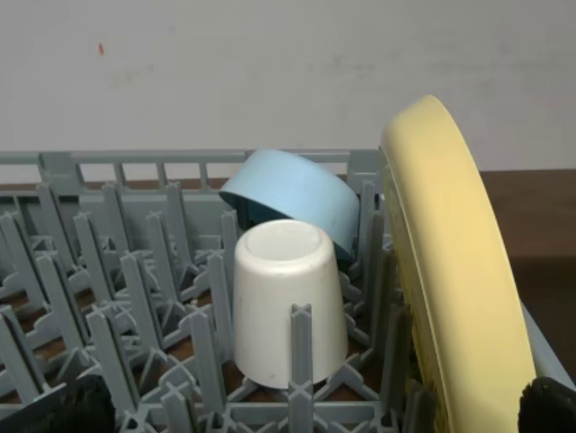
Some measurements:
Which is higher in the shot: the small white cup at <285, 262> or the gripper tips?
The small white cup at <285, 262>.
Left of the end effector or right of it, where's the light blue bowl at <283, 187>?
Left.
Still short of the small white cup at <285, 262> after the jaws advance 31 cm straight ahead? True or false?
False.
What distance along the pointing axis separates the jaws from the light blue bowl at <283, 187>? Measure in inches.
Approximately 9 in.
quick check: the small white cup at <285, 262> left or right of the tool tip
Left.
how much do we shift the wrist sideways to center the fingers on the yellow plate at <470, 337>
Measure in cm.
4 cm right.
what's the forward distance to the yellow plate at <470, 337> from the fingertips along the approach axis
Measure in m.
Approximately 0.03 m.
